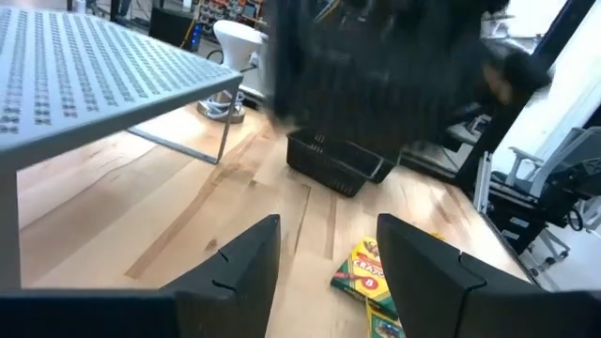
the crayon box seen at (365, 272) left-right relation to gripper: right
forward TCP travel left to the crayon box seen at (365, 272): 17.3 cm
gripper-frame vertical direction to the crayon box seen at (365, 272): down
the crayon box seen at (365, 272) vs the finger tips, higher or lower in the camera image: lower
